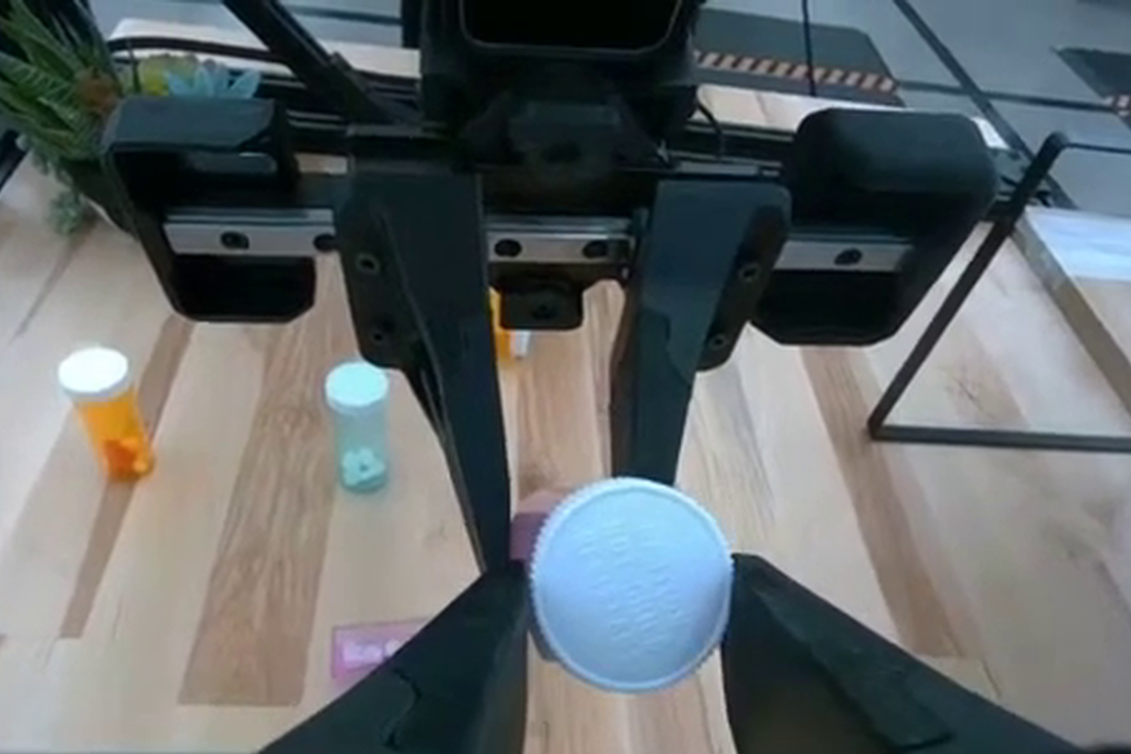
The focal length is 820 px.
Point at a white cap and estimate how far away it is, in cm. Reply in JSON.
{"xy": [634, 554], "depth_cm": 10.0}
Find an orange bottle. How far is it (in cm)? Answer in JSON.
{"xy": [96, 375], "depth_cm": 33.4}
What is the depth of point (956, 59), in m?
2.979
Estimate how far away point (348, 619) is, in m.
0.344
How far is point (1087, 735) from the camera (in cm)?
35.4
